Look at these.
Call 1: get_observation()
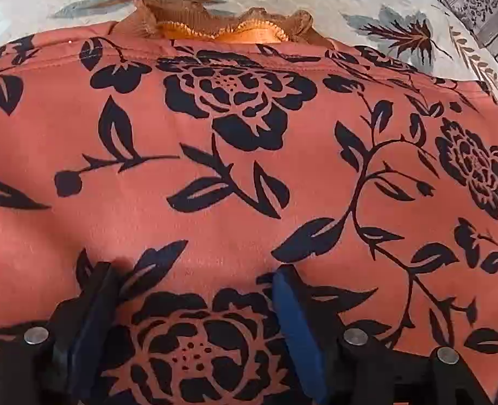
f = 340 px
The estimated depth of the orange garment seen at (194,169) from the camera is 12.6 centimeters.
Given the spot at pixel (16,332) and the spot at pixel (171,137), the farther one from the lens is the spot at pixel (171,137).
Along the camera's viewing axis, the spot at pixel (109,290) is 9.2 centimeters out.
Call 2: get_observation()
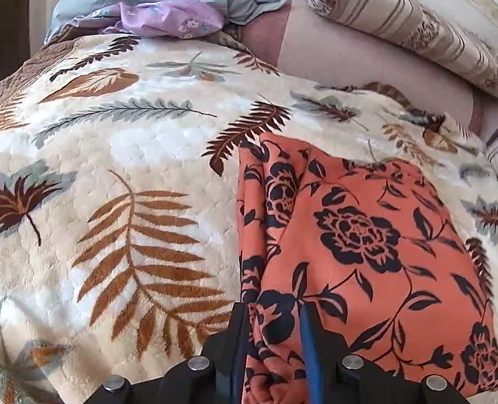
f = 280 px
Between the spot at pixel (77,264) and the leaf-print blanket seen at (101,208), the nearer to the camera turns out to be the spot at pixel (77,264).
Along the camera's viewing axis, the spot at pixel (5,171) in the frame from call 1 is 10.1 centimeters out.
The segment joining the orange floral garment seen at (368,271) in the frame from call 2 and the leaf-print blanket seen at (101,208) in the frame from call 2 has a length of 21.7 centimeters.
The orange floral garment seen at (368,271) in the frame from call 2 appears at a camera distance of 17.4 centimeters.
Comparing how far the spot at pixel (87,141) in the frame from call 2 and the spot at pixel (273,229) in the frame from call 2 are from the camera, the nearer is the spot at pixel (273,229) in the frame from call 2.
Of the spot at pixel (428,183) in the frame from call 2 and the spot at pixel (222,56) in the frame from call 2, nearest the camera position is the spot at pixel (428,183) in the frame from call 2.
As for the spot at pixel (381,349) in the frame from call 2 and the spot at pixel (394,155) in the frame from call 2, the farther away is the spot at pixel (394,155) in the frame from call 2.
